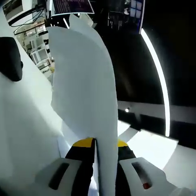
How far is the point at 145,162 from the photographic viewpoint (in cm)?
5.0

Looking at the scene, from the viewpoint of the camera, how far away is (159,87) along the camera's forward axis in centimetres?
182.2

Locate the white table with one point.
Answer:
(5,122)

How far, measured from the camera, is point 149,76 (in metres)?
1.941

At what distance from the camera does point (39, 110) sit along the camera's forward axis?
0.222 meters

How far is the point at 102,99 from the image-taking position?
98 millimetres

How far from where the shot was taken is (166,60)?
1.285 meters

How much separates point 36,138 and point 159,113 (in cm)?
283.6

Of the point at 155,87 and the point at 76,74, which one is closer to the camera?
the point at 76,74

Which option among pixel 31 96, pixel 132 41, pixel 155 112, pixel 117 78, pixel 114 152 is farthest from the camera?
pixel 117 78

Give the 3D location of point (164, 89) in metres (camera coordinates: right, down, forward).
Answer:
(1.383, -0.168, 1.403)

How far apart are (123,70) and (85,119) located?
274.0cm

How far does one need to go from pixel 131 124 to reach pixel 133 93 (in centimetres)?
155.2

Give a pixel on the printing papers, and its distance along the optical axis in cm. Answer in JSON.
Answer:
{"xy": [82, 85], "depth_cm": 12.0}

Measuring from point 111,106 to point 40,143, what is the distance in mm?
159

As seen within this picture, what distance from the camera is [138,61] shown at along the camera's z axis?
1.954 m

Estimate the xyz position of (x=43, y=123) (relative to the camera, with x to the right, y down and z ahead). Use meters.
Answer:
(-0.155, 0.072, 0.202)

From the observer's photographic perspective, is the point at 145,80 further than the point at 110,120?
Yes

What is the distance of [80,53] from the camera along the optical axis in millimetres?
105
